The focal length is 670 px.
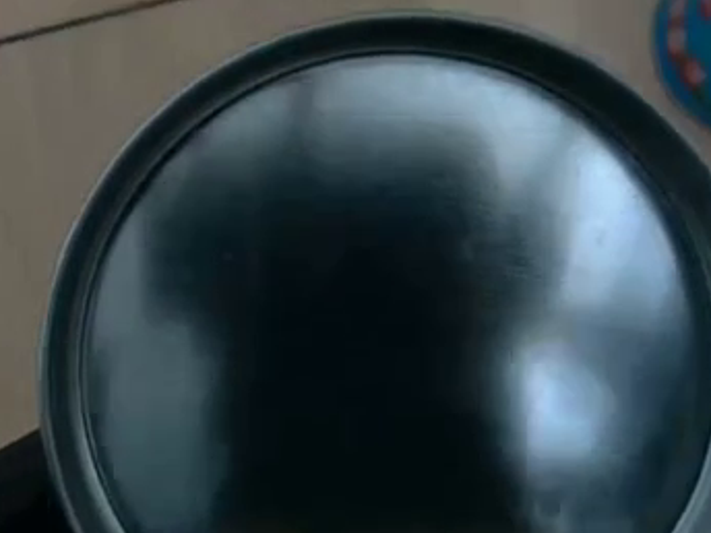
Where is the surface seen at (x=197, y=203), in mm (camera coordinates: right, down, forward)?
(-17, -7, 72)

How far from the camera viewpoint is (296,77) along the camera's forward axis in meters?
0.074

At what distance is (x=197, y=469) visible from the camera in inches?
2.62

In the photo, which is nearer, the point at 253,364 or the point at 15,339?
the point at 253,364

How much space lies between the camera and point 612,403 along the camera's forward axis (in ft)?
0.220

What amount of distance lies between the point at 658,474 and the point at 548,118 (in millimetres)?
38

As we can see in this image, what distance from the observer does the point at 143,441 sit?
0.067 metres

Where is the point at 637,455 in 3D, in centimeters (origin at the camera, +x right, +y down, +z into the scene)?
(2.8, 1.9, 6.6)

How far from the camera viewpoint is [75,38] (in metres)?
0.154

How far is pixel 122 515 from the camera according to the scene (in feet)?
0.214

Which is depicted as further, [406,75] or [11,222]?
[11,222]

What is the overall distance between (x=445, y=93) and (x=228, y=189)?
26mm

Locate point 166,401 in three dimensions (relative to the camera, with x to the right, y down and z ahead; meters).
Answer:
(-0.020, 0.014, 0.068)

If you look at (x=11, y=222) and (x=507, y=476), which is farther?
(x=11, y=222)

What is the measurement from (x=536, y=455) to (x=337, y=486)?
2.0cm

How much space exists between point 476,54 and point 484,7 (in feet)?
0.560

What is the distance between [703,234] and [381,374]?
0.117ft

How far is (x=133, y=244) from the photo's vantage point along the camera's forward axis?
7.1 centimetres

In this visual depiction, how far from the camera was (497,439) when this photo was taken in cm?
6.7

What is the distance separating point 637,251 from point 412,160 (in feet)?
0.082

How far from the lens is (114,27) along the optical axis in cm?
15.6
